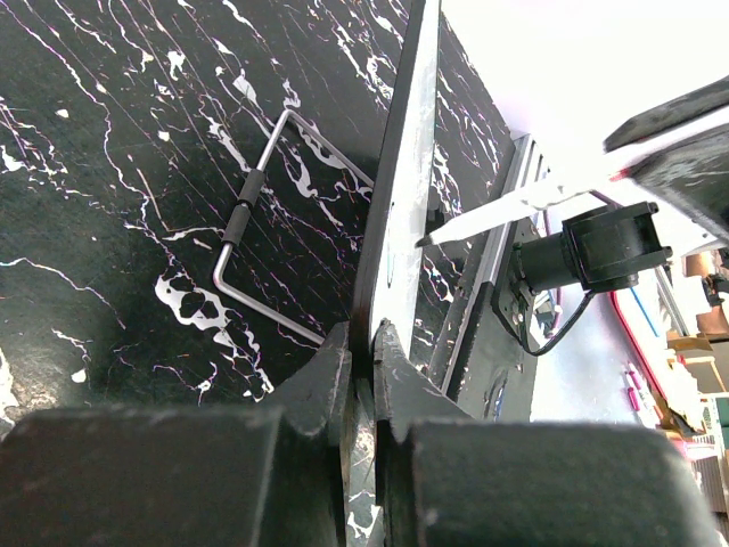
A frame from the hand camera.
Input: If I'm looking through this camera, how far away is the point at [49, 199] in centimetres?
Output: 19.9
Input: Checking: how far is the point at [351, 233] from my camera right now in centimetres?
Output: 34.7
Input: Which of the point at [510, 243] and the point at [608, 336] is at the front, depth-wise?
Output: point at [510, 243]
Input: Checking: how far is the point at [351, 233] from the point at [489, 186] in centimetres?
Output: 29.4
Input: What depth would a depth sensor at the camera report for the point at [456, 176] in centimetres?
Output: 50.6
